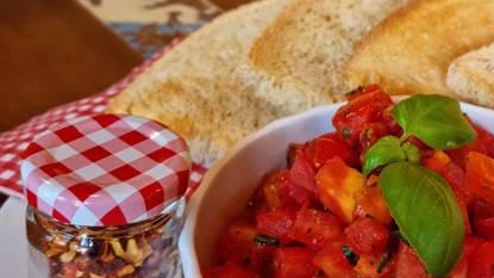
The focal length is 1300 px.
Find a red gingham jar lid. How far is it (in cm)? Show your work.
Location: (105, 170)
Edge pixels: (23, 177), (189, 164)
Size in the image = √((189 − 23)² + (177 − 164)²) = 167 px
Real size ≈ 4.4 cm
Depth = focal length × real size / size in the image = 1300 × 4.4 / 167 = 34.3 cm
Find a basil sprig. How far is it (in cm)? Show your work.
Location: (425, 215)
Edge pixels: (398, 162), (452, 269)
Size in the image = √((452 − 398)² + (269 − 162)²) = 120 px
Real size ≈ 2.9 cm
Depth = focal length × real size / size in the image = 1300 × 2.9 / 120 = 31.4 cm
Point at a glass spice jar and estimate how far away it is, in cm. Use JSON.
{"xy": [105, 223], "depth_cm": 32.8}
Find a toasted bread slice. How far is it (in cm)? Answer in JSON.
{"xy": [470, 26], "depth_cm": 48.8}
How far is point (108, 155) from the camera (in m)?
0.347
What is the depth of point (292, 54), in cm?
45.9
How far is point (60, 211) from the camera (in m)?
0.328
